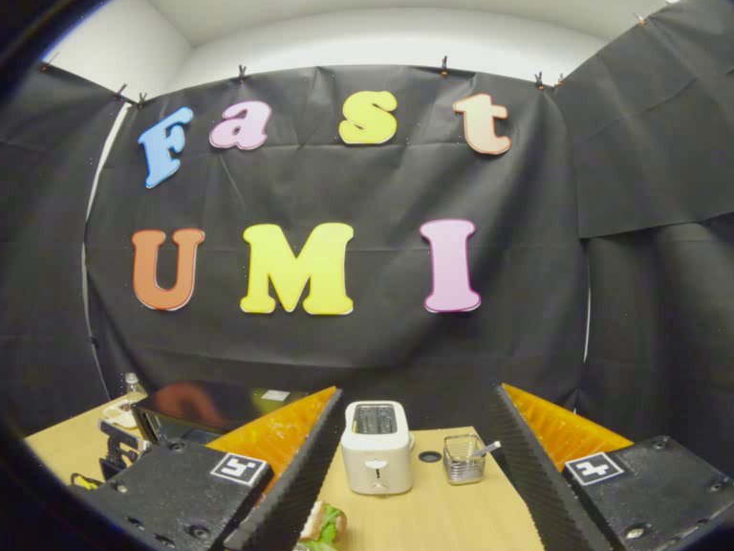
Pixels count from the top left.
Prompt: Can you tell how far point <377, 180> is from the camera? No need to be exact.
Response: 37 inches

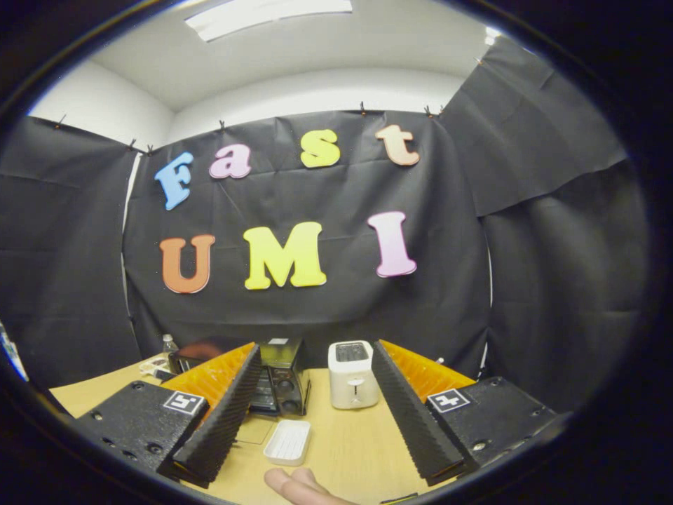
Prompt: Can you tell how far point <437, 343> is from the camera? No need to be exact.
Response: 35 inches

